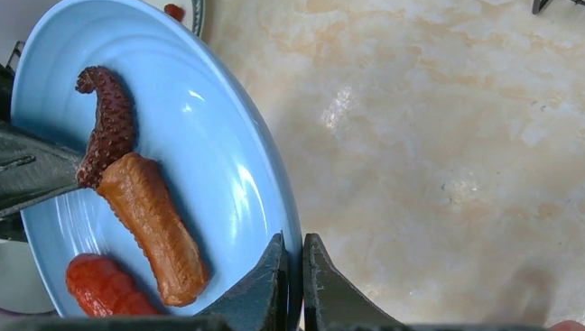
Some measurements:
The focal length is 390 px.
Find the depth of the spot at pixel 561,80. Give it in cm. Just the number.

26.6

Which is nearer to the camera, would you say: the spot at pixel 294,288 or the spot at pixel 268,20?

spot at pixel 294,288

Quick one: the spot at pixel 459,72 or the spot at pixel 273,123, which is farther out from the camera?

spot at pixel 273,123

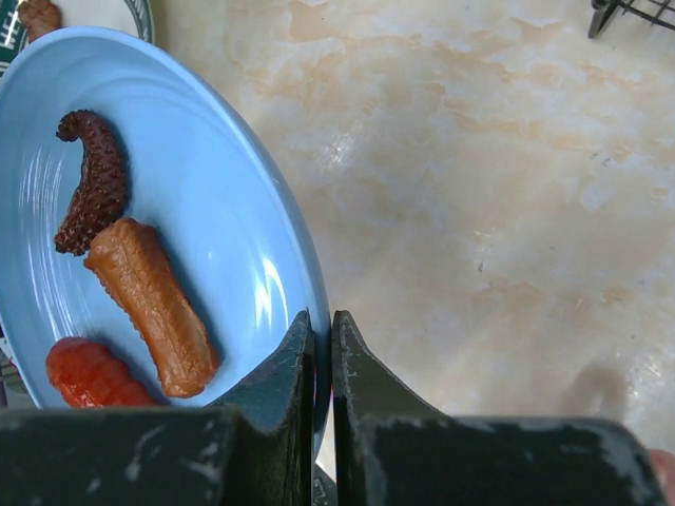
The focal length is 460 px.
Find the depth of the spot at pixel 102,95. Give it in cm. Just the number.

17.6

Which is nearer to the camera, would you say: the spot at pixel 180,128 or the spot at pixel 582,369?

spot at pixel 180,128

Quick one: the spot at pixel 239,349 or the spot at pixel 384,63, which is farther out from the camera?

spot at pixel 384,63

